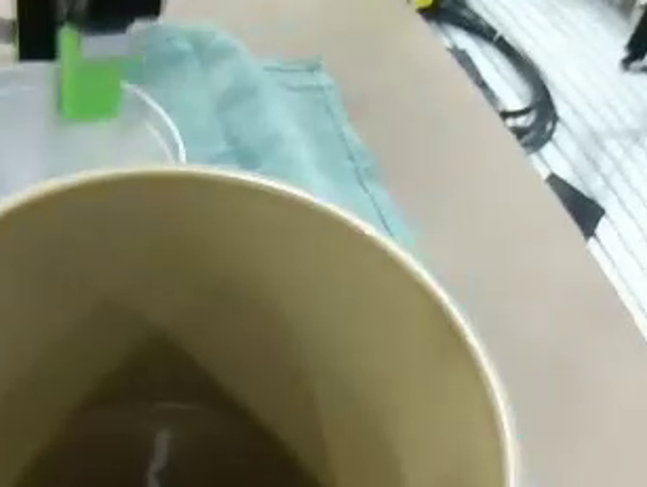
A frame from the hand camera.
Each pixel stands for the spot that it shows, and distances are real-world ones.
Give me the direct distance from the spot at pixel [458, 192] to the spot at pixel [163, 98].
6.2in
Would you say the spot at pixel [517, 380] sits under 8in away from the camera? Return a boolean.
False
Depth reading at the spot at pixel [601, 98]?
31.5in
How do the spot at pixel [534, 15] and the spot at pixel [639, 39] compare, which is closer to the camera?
The spot at pixel [639, 39]
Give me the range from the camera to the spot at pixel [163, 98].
14.4in
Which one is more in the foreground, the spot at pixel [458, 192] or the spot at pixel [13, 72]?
The spot at pixel [13, 72]
